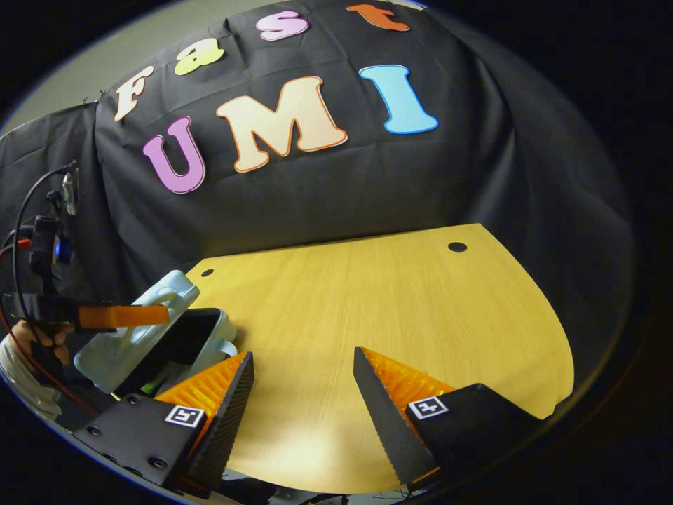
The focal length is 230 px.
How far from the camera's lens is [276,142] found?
61.5 cm

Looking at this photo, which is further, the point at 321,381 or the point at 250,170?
the point at 250,170

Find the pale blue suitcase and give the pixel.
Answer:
(125, 347)

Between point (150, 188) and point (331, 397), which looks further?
point (150, 188)

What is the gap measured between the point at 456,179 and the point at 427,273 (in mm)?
420

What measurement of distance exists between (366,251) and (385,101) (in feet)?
1.864

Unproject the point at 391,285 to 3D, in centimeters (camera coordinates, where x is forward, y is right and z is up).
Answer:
(52.1, 13.3, -8.6)

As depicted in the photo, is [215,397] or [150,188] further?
[150,188]

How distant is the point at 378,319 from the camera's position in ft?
1.410

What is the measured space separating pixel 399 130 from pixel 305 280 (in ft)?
2.003

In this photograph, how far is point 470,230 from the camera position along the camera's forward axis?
0.685 metres

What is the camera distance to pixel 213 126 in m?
0.567

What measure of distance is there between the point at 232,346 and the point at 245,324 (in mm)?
98

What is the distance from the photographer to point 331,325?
0.436m

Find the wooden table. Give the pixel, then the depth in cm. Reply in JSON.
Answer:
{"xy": [403, 308], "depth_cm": 44.4}

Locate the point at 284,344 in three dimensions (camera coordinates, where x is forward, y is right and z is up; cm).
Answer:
(40.5, -9.9, -21.0)

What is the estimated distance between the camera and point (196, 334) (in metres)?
0.431

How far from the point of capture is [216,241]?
81.2 centimetres

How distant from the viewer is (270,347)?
15.77 inches
